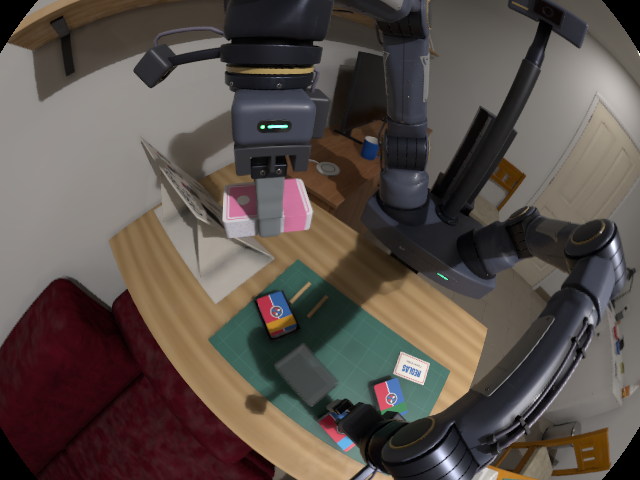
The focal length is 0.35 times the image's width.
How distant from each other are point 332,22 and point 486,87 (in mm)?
1454

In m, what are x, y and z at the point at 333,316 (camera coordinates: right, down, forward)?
(0.031, 0.175, 0.491)

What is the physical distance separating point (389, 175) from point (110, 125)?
0.768 metres

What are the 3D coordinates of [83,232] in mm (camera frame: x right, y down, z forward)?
(-732, -23, 411)

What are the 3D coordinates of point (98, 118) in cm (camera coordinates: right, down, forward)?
(-56.4, -30.9, 30.2)

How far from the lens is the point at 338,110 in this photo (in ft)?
3.896

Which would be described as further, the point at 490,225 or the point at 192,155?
the point at 192,155

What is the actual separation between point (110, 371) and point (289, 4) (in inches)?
37.88

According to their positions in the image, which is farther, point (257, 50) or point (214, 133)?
point (214, 133)

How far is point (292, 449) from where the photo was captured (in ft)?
0.981

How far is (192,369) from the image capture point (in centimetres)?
36.4

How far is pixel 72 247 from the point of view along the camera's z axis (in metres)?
0.386

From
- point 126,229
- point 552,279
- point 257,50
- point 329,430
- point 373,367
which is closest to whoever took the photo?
point 257,50

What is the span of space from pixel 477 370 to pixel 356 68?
2031 mm

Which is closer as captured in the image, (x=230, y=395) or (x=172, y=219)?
(x=230, y=395)

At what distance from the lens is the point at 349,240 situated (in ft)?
2.133

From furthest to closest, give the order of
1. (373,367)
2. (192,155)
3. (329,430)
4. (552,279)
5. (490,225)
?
(552,279) > (192,155) > (490,225) > (373,367) > (329,430)

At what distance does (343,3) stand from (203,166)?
0.765m

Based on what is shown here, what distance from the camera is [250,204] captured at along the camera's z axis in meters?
0.212

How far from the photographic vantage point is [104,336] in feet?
1.342

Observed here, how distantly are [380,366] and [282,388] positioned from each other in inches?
8.53

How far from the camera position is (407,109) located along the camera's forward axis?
370 mm

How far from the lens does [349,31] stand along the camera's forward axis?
766 millimetres
